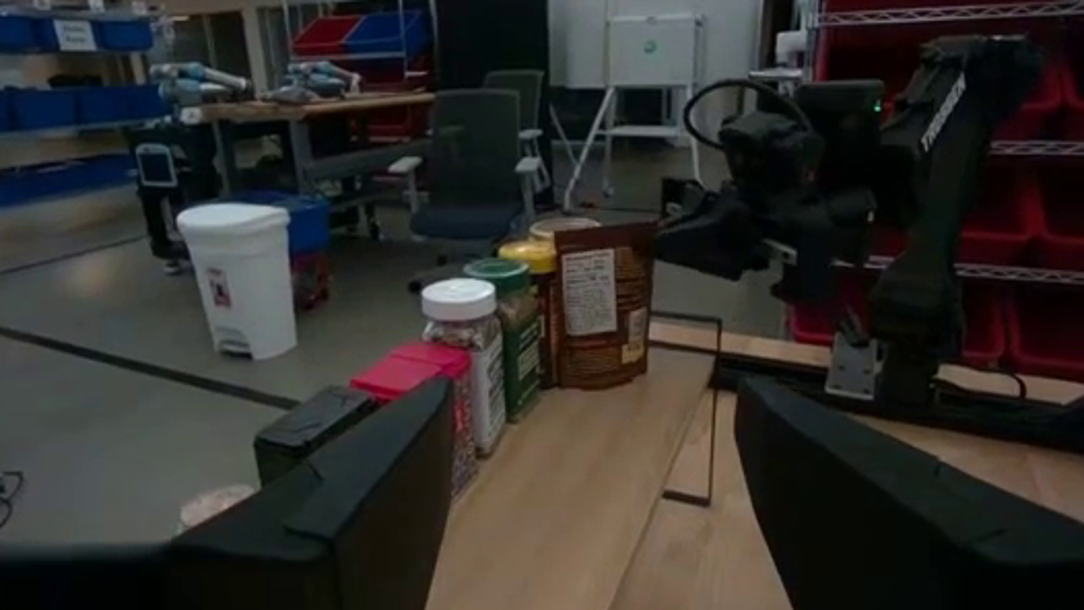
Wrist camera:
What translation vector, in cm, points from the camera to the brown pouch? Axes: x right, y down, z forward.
(4.9, -2.8, 49.0)
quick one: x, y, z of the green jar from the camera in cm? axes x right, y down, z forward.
(-2.5, -1.5, 44.0)
